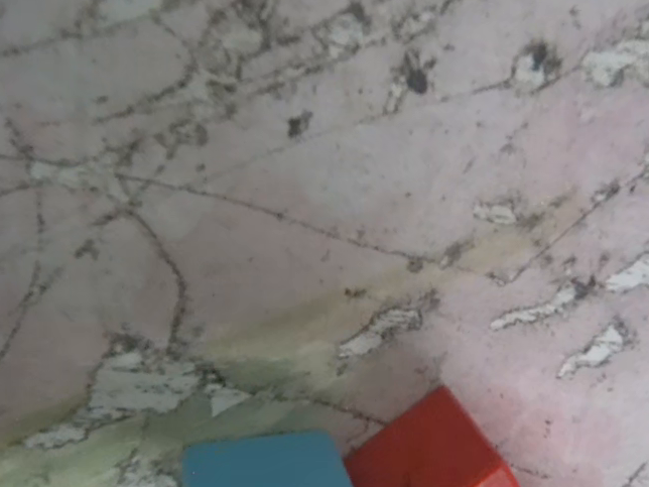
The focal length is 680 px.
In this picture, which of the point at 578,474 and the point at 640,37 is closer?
the point at 640,37

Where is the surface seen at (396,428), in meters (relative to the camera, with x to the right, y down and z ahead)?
(0.015, 0.036, 0.137)

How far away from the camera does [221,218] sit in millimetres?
124

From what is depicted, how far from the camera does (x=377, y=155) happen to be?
127 mm

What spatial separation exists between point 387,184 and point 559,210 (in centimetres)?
3.8

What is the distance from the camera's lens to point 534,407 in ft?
0.486

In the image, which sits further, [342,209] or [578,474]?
[578,474]

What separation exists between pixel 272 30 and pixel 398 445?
75 mm

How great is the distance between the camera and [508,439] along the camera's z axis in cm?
14.8

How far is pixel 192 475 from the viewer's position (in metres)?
0.122

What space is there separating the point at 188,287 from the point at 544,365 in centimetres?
7.8

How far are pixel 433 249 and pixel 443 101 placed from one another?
0.087 feet

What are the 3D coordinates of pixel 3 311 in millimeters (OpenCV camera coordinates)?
(-52, 11, 120)

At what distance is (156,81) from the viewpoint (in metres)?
0.116

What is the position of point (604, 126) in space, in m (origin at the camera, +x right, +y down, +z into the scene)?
(0.058, -0.022, 0.135)

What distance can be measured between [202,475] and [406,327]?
0.047 m

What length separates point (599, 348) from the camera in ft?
0.486

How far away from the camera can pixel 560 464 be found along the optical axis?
0.504ft

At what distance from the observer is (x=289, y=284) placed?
129 millimetres

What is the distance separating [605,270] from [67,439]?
11.2 centimetres

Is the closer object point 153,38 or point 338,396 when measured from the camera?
point 153,38
